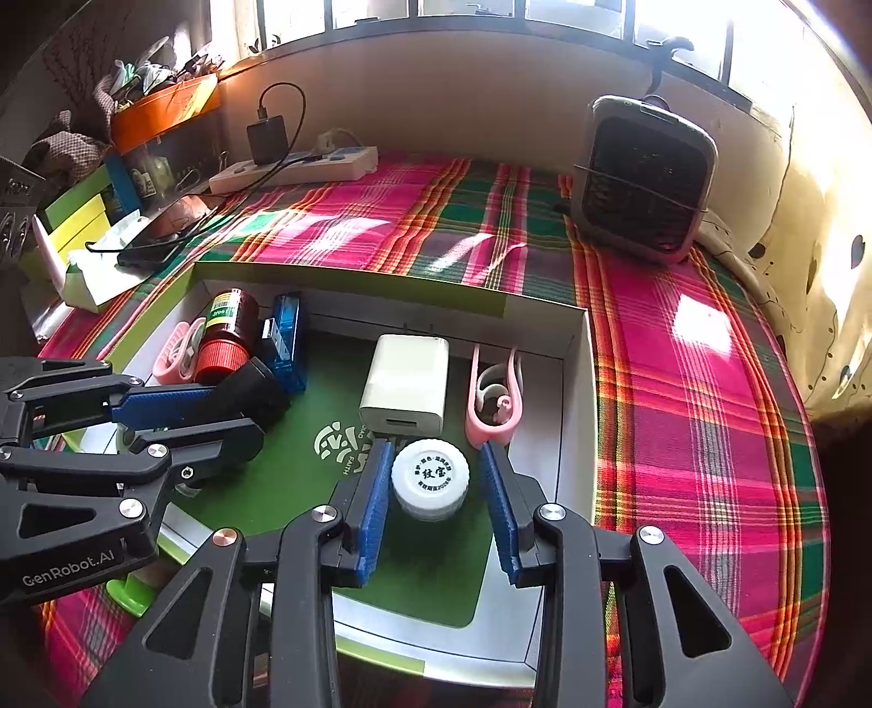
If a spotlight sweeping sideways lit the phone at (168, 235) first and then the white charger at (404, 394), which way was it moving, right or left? right
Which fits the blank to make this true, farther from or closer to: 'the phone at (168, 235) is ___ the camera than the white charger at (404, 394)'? farther from
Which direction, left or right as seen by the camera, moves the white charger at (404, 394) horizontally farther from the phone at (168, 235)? right
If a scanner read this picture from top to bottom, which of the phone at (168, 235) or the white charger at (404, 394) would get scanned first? the phone
